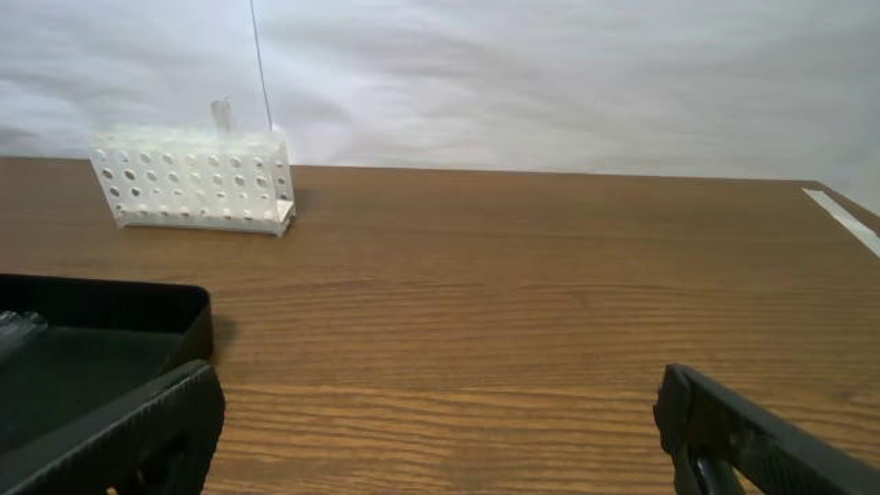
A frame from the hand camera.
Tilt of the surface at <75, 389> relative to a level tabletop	1 degree
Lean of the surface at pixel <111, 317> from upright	9 degrees
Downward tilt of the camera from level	33 degrees
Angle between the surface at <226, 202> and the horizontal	89 degrees
